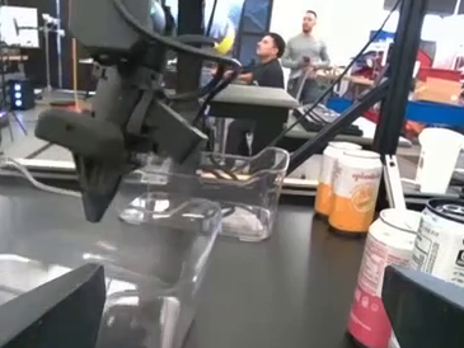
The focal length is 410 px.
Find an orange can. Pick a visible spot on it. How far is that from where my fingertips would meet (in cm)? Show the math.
Where the fingertips would meet: at (252, 281), depth ≈ 11.0 cm
Orange can: at (359, 168), depth ≈ 63.4 cm
Forward = object depth - fingertip depth = 63.4 - 11.0 = 52.4 cm
Right of the fingertips ≈ 21.2 cm
Down from the fingertips ≈ -8.2 cm
Straight-line distance = sqrt(forward^2 + right^2 + down^2) = sqrt(52.4^2 + 21.2^2 + (-8.2)^2) = 57.1 cm
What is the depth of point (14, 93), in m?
3.814
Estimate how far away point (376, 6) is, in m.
3.657
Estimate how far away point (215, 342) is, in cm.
37.3
